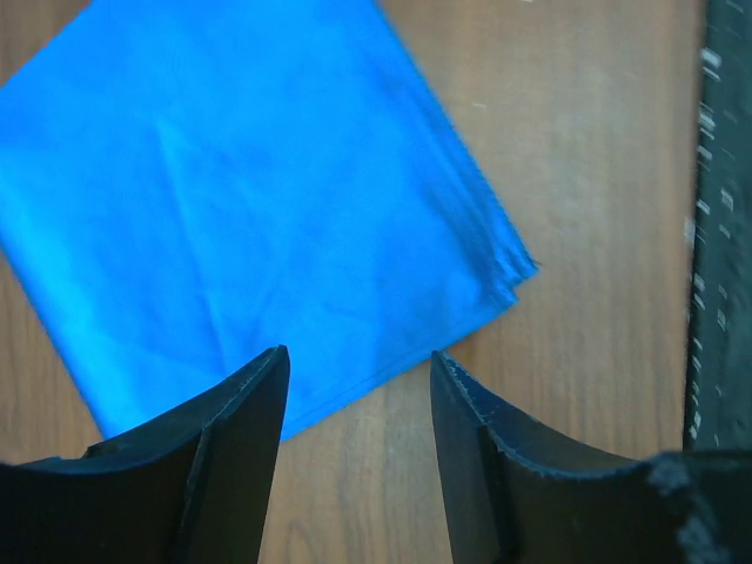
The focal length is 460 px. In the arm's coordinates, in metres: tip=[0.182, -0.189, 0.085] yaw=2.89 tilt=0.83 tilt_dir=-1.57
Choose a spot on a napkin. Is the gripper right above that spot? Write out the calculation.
Napkin: pixel (259, 187)
Spot straight below the gripper: (403, 331)
Offset right in the picture: about -0.074 m
Offset up in the picture: about 0.071 m
Picture right, in the arm's axes = (cos(yaw), sin(yaw)) = (cos(2.89), sin(2.89)) = (-0.969, 0.249)
Picture up, in the arm's axes = (-sin(yaw), cos(yaw)) = (-0.249, -0.969)
Move = offset right * picture right + offset up * picture up = -0.074 * (-0.969, 0.249) + 0.071 * (-0.249, -0.969) = (0.054, -0.087) m
Target = tip + move = (0.182, -0.189) + (0.054, -0.087) = (0.236, -0.276) m
Length of the move = sqrt(0.054^2 + (-0.087)^2) = 0.102 m
Lined up (within 0.02 m)? 0.102 >= 0.02, so no
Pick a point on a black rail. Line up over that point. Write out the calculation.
Black rail: pixel (718, 234)
Spot straight below the gripper: (403, 331)
Offset right in the picture: about 0.132 m
Offset up in the picture: about 0.044 m
Picture right, in the arm's axes = (cos(yaw), sin(yaw)) = (cos(2.89), sin(2.89)) = (-0.969, 0.249)
Picture up, in the arm's axes = (-sin(yaw), cos(yaw)) = (-0.249, -0.969)
Move = offset right * picture right + offset up * picture up = 0.132 * (-0.969, 0.249) + 0.044 * (-0.249, -0.969) = (-0.139, -0.010) m
Target = tip + move = (0.182, -0.189) + (-0.139, -0.010) = (0.043, -0.199) m
Length of the move = sqrt((-0.139)^2 + (-0.010)^2) = 0.139 m
Lined up before moving (within 0.02 m)? 0.139 >= 0.02, so no
